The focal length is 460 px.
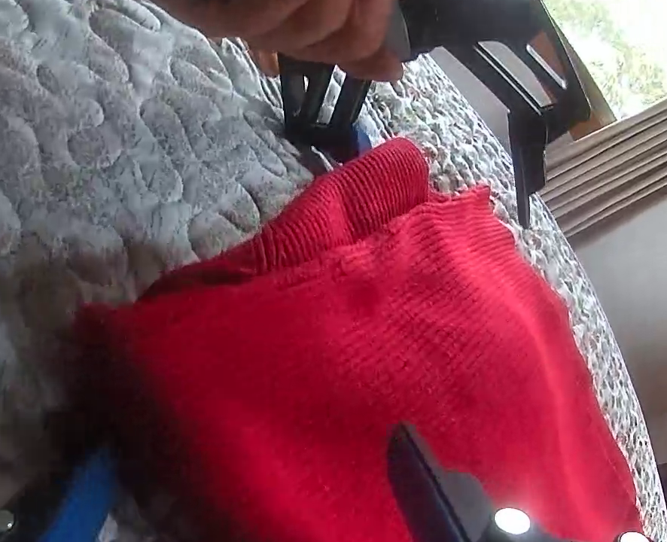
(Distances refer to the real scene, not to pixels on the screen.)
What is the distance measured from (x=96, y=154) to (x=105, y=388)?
0.07m

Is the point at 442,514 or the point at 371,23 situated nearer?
the point at 442,514

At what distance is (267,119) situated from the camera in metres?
0.19

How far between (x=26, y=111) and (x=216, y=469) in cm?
12.3

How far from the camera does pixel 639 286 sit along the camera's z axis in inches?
70.29

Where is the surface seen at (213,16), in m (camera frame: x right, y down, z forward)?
(-0.028, -0.067, 0.104)

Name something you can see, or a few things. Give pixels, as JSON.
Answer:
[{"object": "red knit garment", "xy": [330, 394]}]

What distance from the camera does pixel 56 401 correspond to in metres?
0.09

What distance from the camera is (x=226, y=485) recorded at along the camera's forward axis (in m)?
0.10

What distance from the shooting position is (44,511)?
0.06 m

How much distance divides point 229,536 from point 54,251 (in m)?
0.09

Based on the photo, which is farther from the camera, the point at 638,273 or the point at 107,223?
the point at 638,273

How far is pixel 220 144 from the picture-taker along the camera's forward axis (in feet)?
0.55

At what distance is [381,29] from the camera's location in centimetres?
13.0

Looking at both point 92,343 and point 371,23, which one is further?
point 371,23

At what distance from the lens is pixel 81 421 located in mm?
96

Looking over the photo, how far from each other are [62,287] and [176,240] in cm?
4.0

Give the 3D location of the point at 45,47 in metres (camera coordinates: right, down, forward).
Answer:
(-0.098, -0.084, 0.128)
